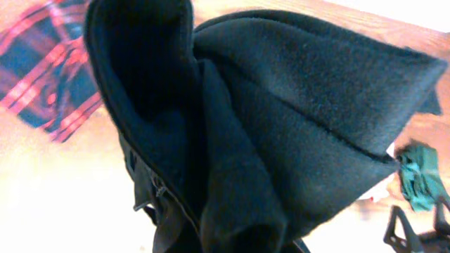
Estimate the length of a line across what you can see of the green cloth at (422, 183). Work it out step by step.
True span: about 18.9 cm
Edges: (411, 145), (430, 210)
Apparent span = sqrt((430 - 411)^2 + (210 - 145)^2) = 68 px
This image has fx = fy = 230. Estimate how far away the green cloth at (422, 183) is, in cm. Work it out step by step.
Distance = focal length * true span / apparent span = 230 * 18.9 / 68 = 63.9 cm
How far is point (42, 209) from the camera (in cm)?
37.4
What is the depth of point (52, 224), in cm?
37.7
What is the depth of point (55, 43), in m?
0.37
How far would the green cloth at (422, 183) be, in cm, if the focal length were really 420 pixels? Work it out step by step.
Distance = focal length * true span / apparent span = 420 * 18.9 / 68 = 116.7 cm
